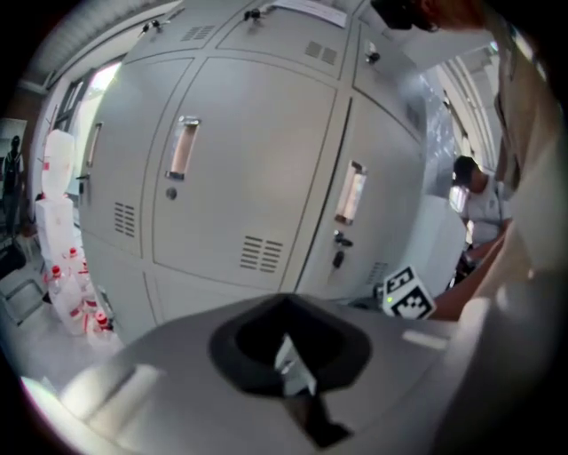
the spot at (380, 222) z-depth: 258 millimetres.
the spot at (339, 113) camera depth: 193 millimetres.
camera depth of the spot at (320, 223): 235 millimetres.
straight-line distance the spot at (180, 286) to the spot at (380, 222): 441 millimetres.
